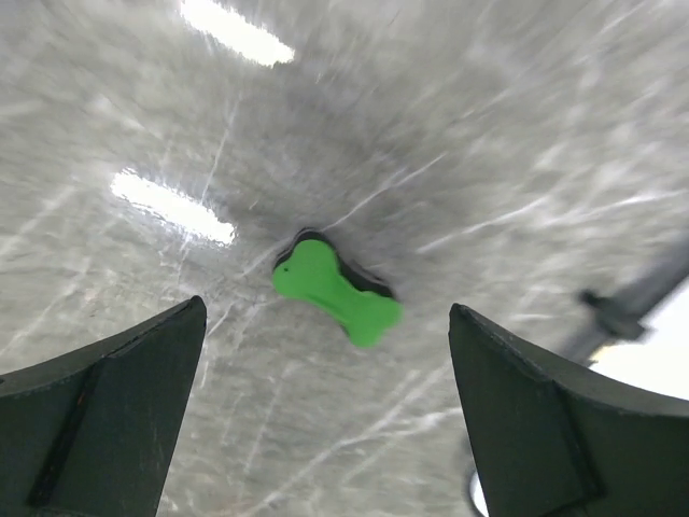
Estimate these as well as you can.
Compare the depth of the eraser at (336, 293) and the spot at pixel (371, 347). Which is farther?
spot at pixel (371, 347)
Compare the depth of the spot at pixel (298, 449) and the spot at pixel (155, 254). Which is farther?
spot at pixel (298, 449)
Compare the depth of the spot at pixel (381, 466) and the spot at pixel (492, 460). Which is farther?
spot at pixel (381, 466)
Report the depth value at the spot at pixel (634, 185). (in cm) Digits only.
25.0
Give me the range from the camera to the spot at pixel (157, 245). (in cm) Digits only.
22.7
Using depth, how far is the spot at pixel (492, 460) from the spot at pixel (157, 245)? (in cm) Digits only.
19.4
